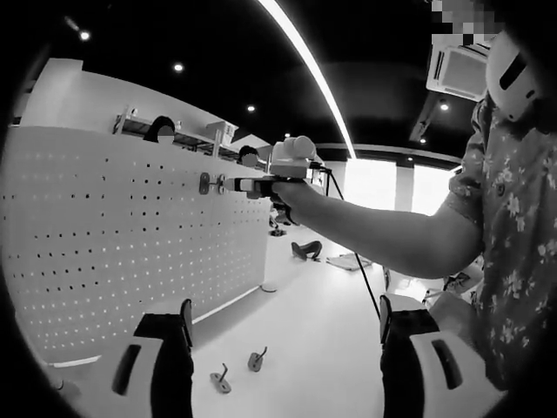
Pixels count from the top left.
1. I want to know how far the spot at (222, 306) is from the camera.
43 cm.
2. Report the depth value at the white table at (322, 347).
31 cm.
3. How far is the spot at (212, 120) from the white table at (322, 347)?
369 cm.
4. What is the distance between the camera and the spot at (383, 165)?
489 cm.
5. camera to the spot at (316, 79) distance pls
180 cm.
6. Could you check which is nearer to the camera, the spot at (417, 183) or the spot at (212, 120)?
The spot at (212, 120).
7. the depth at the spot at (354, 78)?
209 cm.
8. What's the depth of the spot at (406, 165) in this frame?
466 cm.
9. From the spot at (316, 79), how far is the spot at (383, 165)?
406 cm.
